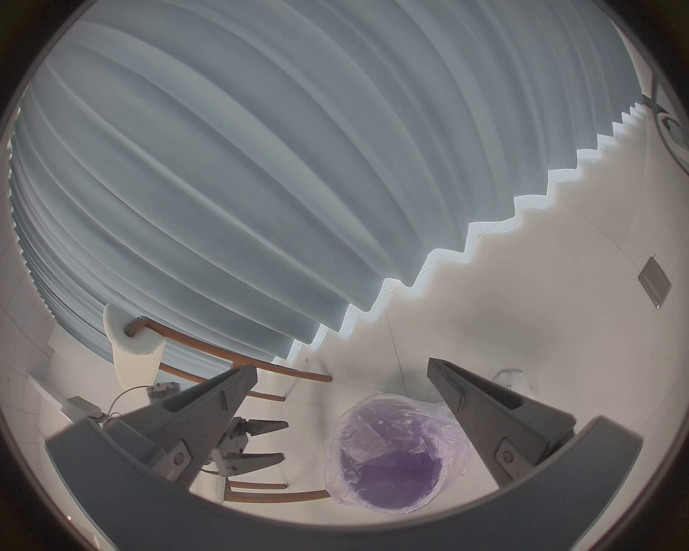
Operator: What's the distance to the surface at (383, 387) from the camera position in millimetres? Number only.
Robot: 545
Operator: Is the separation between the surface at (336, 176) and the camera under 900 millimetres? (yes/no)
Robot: yes
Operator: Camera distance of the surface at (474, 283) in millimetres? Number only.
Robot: 525
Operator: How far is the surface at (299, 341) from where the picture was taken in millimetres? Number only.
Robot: 987
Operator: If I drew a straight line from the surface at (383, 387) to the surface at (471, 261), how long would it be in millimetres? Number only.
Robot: 521
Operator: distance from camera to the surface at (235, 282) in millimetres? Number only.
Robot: 672
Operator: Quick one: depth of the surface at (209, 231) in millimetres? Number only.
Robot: 473
